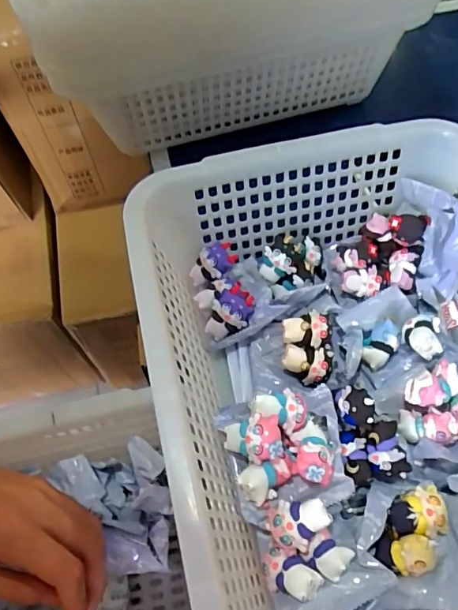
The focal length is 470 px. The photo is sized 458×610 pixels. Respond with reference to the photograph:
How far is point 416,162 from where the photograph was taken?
0.366 meters

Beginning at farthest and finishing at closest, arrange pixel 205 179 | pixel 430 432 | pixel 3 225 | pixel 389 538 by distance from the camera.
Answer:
1. pixel 3 225
2. pixel 205 179
3. pixel 430 432
4. pixel 389 538

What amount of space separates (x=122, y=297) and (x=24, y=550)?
0.592 m

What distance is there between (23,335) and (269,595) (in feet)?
2.386

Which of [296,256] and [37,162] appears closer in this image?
[296,256]

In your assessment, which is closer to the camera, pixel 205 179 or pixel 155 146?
pixel 205 179

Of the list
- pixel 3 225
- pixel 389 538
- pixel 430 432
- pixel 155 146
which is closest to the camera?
pixel 389 538

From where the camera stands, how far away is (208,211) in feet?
1.198

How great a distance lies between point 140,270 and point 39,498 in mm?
161

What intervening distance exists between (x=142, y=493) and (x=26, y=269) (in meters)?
0.672

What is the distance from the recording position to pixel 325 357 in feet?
1.121

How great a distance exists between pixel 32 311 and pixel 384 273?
0.677 m

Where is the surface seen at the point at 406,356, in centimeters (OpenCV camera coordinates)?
(13.6, 4.0, 35.6)

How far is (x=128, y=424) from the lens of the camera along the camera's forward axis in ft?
1.300

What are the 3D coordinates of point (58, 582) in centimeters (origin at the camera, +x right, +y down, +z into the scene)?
(-10.3, 16.8, 27.9)

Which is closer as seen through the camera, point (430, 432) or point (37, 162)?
point (430, 432)

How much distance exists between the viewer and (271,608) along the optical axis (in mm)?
273

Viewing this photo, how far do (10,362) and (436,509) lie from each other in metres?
0.859

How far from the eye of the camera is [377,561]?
10.77 inches

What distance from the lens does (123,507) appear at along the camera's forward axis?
15.02 inches

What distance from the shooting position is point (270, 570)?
0.274 metres

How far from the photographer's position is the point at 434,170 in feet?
1.195

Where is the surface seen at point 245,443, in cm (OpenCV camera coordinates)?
(1.0, 8.4, 28.0)
